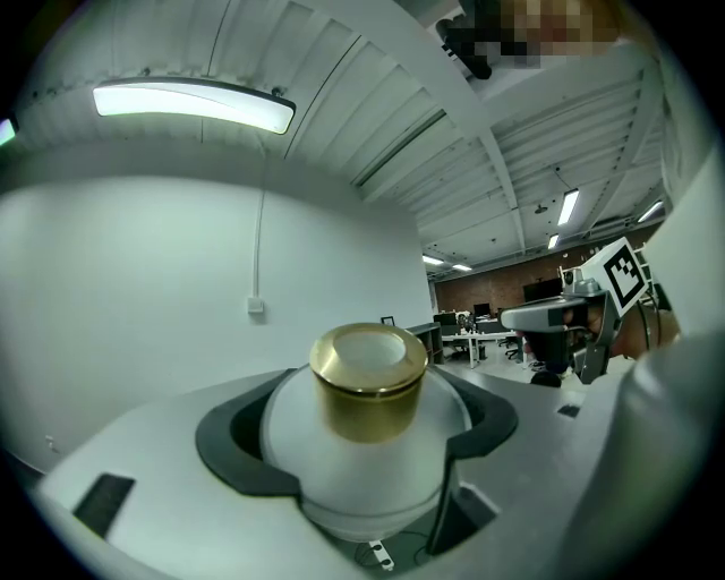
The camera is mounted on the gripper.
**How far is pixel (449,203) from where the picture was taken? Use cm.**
approx. 216 centimetres

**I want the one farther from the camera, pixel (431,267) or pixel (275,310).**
pixel (431,267)

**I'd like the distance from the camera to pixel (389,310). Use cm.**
approx. 163 centimetres

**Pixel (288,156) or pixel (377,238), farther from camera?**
pixel (377,238)

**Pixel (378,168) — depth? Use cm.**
approx. 150 centimetres

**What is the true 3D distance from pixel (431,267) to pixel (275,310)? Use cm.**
approx. 460 centimetres

